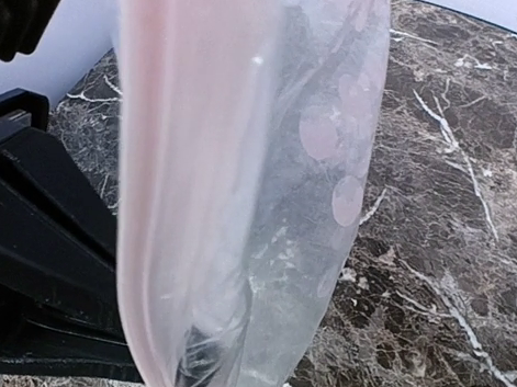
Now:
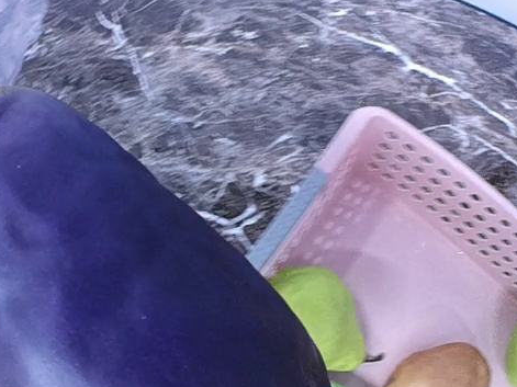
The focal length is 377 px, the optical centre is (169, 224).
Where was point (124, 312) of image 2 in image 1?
moved
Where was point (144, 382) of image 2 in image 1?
moved
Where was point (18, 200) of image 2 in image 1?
moved
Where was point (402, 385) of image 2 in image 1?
out of view
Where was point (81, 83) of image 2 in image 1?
[410, 188]
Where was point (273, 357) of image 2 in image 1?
out of view
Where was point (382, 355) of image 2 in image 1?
out of view
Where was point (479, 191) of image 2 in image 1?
out of view
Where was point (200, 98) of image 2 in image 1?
out of view
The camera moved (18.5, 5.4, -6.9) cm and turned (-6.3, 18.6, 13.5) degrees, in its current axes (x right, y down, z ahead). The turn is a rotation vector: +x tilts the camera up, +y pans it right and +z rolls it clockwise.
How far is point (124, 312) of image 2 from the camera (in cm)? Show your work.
Same point in image 1: it moved, so can't triangulate
Depth by eye ≈ 5.7 cm
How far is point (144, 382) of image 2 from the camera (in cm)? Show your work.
Same point in image 1: it moved, so can't triangulate
Depth by eye ≈ 5.3 cm
